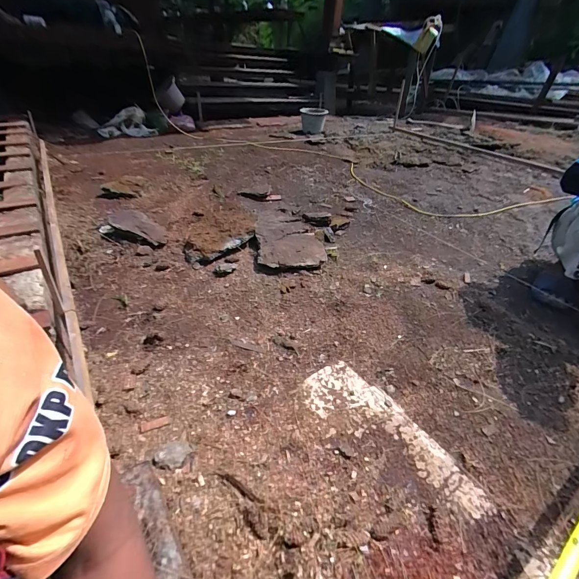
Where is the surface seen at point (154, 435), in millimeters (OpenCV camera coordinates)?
(-316, 338, 756)

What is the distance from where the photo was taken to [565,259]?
110.6 centimetres

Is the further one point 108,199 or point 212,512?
point 108,199

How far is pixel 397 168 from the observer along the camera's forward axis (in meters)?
2.286

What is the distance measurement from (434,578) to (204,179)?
2107 mm

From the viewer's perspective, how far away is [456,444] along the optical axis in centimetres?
76.4

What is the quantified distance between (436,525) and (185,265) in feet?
3.674

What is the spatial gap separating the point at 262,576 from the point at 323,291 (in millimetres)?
800

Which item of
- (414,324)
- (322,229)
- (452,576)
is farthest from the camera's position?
(322,229)

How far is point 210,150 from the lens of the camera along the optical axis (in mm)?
2488

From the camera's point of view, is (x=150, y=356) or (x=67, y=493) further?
(x=150, y=356)

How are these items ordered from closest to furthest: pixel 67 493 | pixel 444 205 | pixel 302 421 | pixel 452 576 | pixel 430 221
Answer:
pixel 67 493 < pixel 452 576 < pixel 302 421 < pixel 430 221 < pixel 444 205

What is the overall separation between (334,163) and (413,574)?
89.01 inches

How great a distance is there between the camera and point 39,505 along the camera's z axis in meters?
0.204

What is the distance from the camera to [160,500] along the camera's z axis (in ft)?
2.001

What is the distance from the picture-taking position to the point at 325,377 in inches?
35.49

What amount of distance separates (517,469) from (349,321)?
554 mm

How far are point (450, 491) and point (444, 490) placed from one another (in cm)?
1.4

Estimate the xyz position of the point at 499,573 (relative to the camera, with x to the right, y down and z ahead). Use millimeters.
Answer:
(373, 504, 578)

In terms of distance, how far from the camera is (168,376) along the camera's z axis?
0.877 metres

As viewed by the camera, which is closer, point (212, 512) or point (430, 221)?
point (212, 512)

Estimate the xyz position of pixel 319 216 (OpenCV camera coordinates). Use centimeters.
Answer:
(15.2, -37.2, 163.0)

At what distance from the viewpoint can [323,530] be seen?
0.607 meters
